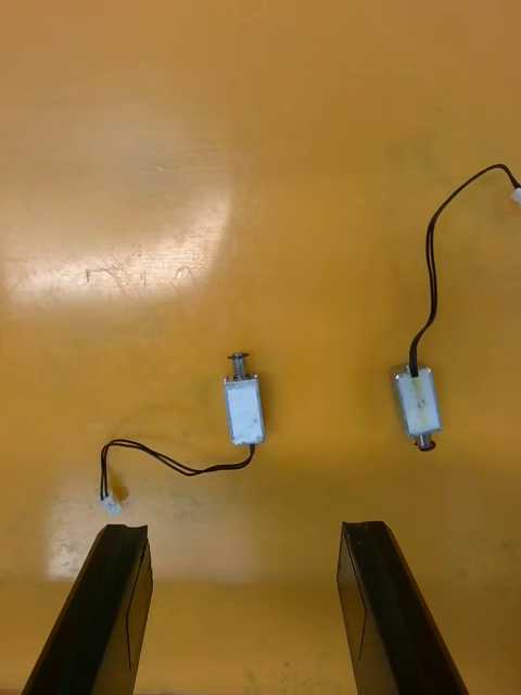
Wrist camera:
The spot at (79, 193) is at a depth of 13.7 centimetres.
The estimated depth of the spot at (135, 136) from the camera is 13.3 centimetres.
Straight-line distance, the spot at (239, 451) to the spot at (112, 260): 7.8 centimetres.
